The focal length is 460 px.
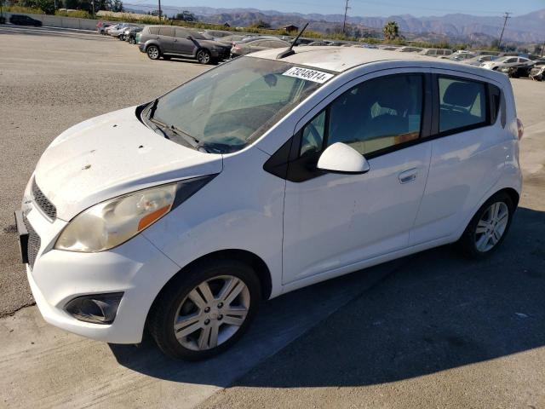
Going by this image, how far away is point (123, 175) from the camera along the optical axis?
245cm

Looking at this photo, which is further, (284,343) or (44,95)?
(44,95)

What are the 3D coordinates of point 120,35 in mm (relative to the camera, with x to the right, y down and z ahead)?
(-14336, -15942, 43656)

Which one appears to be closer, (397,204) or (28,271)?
(28,271)

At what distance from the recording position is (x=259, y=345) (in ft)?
9.66

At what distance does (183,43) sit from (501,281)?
2249 centimetres

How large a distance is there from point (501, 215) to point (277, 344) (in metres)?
2.54

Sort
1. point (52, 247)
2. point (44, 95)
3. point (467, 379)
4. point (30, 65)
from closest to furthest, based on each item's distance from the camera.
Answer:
point (52, 247) → point (467, 379) → point (44, 95) → point (30, 65)

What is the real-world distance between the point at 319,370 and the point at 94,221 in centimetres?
154

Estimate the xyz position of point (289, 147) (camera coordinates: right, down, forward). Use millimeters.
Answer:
(101, -329, 2689)

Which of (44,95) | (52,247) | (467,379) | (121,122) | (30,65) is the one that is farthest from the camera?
(30,65)

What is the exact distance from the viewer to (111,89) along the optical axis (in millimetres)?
11625

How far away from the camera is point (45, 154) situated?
10.4 ft

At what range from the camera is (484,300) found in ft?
11.9

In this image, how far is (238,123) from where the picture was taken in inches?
116

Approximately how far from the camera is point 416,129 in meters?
3.29

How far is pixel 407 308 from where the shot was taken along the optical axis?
344 cm

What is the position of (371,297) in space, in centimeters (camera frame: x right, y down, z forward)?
(76, 71, 354)

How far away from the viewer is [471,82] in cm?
373

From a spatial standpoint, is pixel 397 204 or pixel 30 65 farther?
pixel 30 65

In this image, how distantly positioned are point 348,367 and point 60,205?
1888mm

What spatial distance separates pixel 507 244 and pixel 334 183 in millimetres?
2715

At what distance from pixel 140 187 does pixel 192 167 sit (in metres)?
0.29
